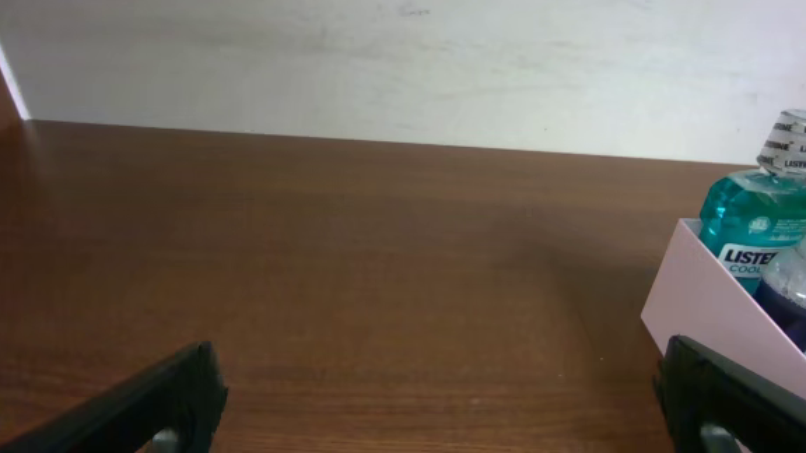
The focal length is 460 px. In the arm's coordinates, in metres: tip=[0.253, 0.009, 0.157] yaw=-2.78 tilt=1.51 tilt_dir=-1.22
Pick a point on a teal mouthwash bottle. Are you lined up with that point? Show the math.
Teal mouthwash bottle: pixel (766, 202)
Spot straight below the gripper: below the picture
Gap right in the picture ≈ 0.196 m
Gap up in the picture ≈ 0.168 m
Picture right, in the arm's axes = (cos(yaw), sin(yaw)) = (cos(-2.78), sin(-2.78)) = (-0.935, -0.354)
Picture up, in the arm's axes = (-sin(yaw), cos(yaw)) = (0.354, -0.935)
Move = gap right · picture right + gap up · picture up = 0.196 · (-0.935, -0.354) + 0.168 · (0.354, -0.935) = (-0.124, -0.226) m
Goal = tip + move = (0.253, 0.009) + (-0.124, -0.226) = (0.129, -0.217) m
Length of the move = √((-0.124)² + (-0.226)²) = 0.258 m
Lined up (within 0.02 m)? 0.258 ≥ 0.02, so no
